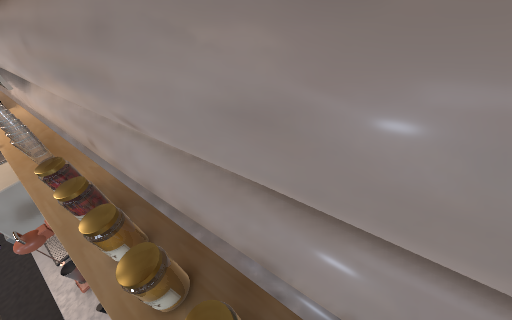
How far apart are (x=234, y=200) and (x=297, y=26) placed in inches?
11.48

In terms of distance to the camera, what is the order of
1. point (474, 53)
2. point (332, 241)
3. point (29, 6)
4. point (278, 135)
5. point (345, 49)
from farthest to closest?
point (29, 6) > point (332, 241) > point (278, 135) > point (345, 49) > point (474, 53)

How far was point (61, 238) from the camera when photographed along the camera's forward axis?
654mm

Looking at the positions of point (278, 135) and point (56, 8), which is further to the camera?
point (56, 8)

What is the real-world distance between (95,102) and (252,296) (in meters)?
0.498

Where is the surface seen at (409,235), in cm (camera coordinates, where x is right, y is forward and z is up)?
(10.0, 13.6, -4.9)

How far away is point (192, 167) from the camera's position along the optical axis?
0.416 meters

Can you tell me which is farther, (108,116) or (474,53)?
(108,116)

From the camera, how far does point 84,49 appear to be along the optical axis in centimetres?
28.5

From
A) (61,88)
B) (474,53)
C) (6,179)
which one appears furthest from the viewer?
(6,179)

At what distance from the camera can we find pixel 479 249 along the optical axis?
110 millimetres

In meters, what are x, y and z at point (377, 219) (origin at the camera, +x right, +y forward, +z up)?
(0.082, 0.142, -0.040)

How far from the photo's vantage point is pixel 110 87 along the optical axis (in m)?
0.280

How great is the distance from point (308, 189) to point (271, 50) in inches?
4.00

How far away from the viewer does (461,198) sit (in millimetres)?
96

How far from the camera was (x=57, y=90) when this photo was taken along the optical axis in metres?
0.518

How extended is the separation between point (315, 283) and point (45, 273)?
6.647 ft

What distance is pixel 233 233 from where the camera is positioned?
0.383 meters

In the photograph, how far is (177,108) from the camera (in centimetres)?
20.4

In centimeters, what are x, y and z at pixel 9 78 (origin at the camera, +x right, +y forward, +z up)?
(-157.3, 133.8, 52.0)

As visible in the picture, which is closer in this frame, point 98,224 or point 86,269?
point 98,224

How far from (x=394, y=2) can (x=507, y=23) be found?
3.8 centimetres

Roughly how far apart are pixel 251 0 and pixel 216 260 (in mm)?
552
